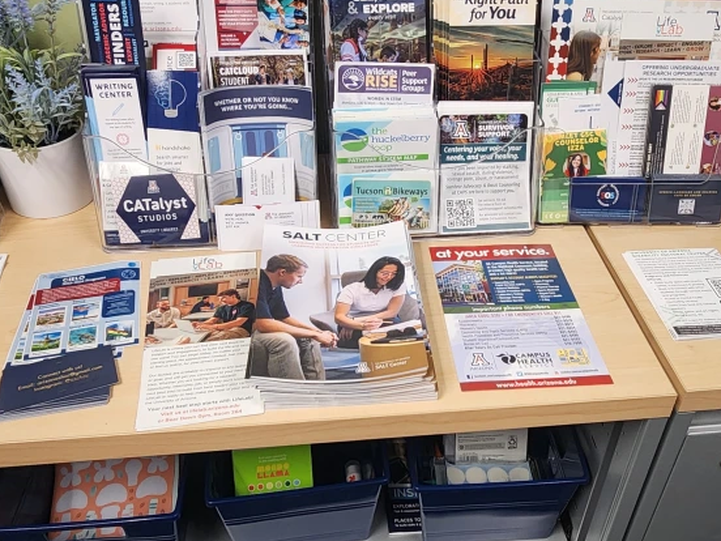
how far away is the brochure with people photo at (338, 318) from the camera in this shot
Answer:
approx. 87.6 centimetres
